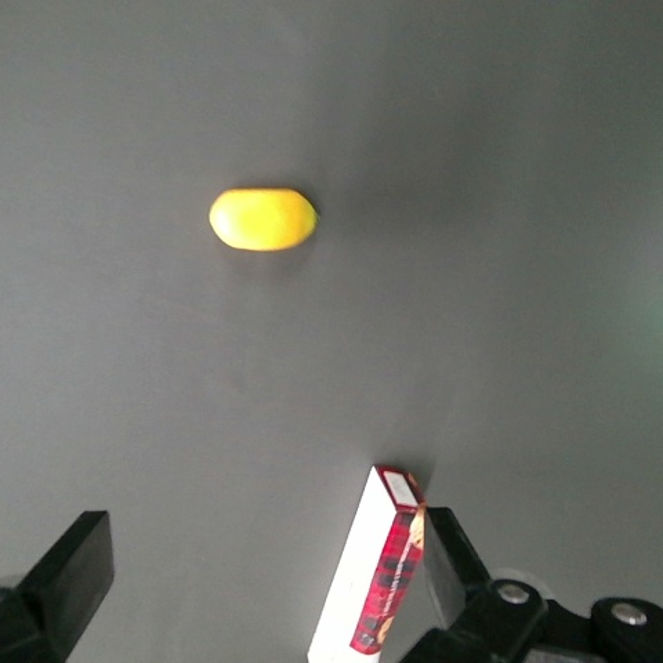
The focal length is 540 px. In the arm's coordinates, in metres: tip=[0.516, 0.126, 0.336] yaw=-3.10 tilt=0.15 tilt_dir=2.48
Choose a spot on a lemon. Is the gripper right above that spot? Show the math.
Lemon: at (260, 220)
Spot straight below the gripper: (243, 301)
Gap right in the picture ≈ 0.016 m
Gap up in the picture ≈ 0.073 m
Picture right, in the arm's axes = (cos(yaw), sin(yaw)) = (cos(-3.10), sin(-3.10)) = (-0.999, -0.042)
Picture up, in the arm's axes = (-sin(yaw), cos(yaw)) = (0.042, -0.999)
Move = gap right × picture right + gap up × picture up = 0.016 × (-0.999, -0.042) + 0.073 × (0.042, -0.999) = (-0.013, -0.074) m
Target = tip + move = (0.516, 0.126) + (-0.013, -0.074) = (0.503, 0.052) m
Distance to move = √((-0.013)² + (-0.074)²) = 0.075 m
Lined up (within 0.02 m)? 0.075 ≥ 0.02, so no
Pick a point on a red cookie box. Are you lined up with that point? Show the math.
Red cookie box: at (380, 582)
Spot straight below the gripper: (243, 301)
Gap right in the picture ≈ 0.113 m
Gap up in the picture ≈ -0.250 m
Picture right, in the arm's axes = (cos(yaw), sin(yaw)) = (cos(-3.10), sin(-3.10)) = (-0.999, -0.042)
Picture up, in the arm's axes = (-sin(yaw), cos(yaw)) = (0.042, -0.999)
Move = gap right × picture right + gap up × picture up = 0.113 × (-0.999, -0.042) + (-0.250) × (0.042, -0.999) = (-0.123, 0.245) m
Target = tip + move = (0.516, 0.126) + (-0.123, 0.245) = (0.393, 0.371) m
Distance to move = √((-0.123)² + 0.245²) = 0.274 m
Lined up (within 0.02 m)? 0.274 ≥ 0.02, so no
